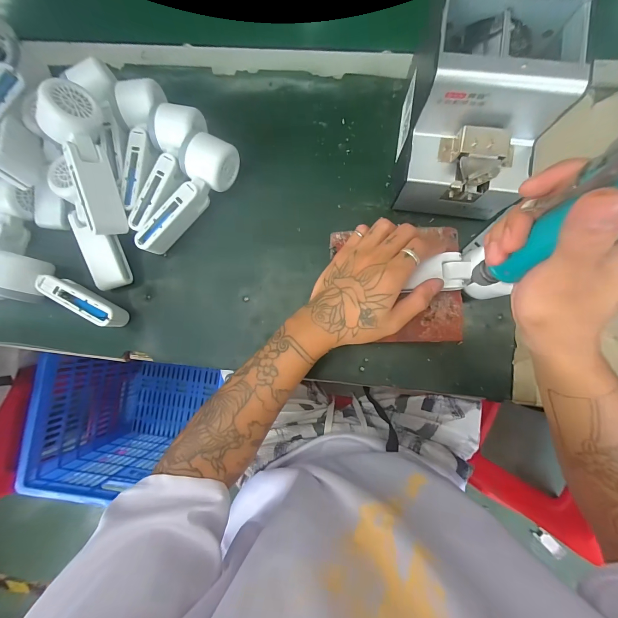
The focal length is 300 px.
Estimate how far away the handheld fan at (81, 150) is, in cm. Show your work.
Endpoints: (50, 77), (127, 232)
Real size ≈ 20.2 cm
Apparent size = √((127 − 50)² + (232 − 77)²) = 173 px
Depth = focal length × real size ÷ apparent size = 300 × 20.2 ÷ 173 = 35.0 cm
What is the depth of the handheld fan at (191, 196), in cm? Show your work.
Endpoints: (223, 141), (158, 255)
Real size ≈ 16.3 cm
Apparent size = √((223 − 158)² + (255 − 141)²) = 131 px
Depth = focal length × real size ÷ apparent size = 300 × 16.3 ÷ 131 = 37.3 cm
